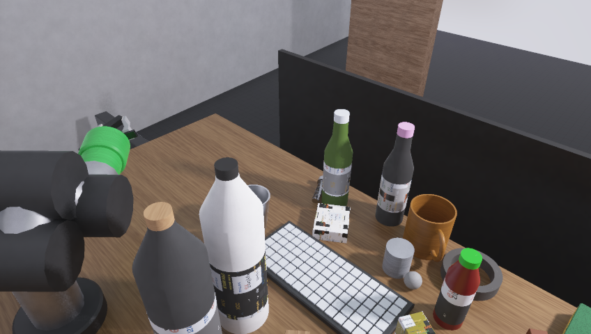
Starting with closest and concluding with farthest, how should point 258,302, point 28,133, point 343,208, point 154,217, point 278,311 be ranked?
point 154,217
point 258,302
point 278,311
point 343,208
point 28,133

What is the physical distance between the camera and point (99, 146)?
2.369ft

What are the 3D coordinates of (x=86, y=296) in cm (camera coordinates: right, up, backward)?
(-35.1, -21.8, -67.0)

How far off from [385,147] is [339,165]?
0.44 metres

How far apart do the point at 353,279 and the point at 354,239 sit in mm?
119

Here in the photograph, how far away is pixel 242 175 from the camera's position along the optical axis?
100.6 cm

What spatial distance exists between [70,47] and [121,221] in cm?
218.3

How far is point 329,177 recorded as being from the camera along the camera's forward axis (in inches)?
33.64

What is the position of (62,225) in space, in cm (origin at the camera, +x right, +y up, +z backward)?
(-33.0, -8.2, -56.6)

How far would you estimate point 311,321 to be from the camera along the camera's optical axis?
673mm

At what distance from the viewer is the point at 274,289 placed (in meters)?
0.73

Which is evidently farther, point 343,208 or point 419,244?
point 343,208

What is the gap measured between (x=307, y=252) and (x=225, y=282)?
9.13 inches

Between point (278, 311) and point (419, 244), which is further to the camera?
point (419, 244)

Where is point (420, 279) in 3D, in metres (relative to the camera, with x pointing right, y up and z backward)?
(0.223, -0.201, -0.713)

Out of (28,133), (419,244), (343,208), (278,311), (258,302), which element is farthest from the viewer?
(28,133)

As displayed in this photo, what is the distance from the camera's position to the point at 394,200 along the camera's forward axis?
81.6 cm

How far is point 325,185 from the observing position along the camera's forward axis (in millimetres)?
878

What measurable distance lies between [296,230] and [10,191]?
490 mm

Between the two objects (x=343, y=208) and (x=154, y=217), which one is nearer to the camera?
(x=154, y=217)

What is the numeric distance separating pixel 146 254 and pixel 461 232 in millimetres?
973

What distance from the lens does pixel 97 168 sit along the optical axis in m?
0.67

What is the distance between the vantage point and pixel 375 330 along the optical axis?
643mm
